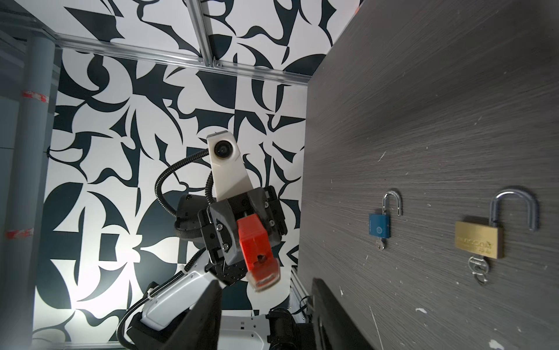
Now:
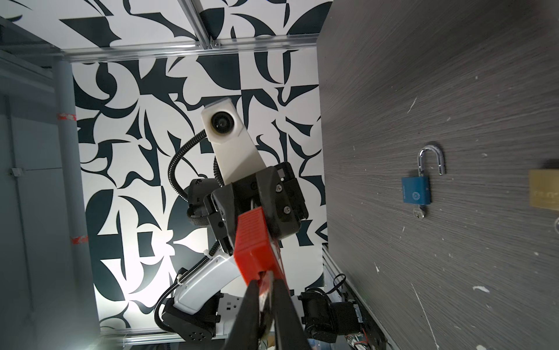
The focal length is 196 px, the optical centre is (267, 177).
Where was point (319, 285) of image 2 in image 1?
[285, 307]
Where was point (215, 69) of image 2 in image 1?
[213, 86]
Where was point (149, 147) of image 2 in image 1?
[132, 146]
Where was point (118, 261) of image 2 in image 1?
[72, 262]
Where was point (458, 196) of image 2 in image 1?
[409, 234]
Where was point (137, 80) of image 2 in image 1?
[132, 79]
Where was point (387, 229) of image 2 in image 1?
[353, 256]
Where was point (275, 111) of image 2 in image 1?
[264, 134]
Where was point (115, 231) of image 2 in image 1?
[76, 229]
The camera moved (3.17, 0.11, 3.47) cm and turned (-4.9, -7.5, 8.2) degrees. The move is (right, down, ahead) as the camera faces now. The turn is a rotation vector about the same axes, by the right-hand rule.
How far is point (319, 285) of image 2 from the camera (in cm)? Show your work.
Match in image 1: (285, 307)
Lens distortion: small, but non-square pixels can throw off triangulation
Depth ~ 80.4 cm
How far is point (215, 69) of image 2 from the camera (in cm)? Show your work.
Match in image 1: (213, 86)
Lens distortion: small, but non-square pixels can throw off triangulation
Depth ~ 75.9 cm
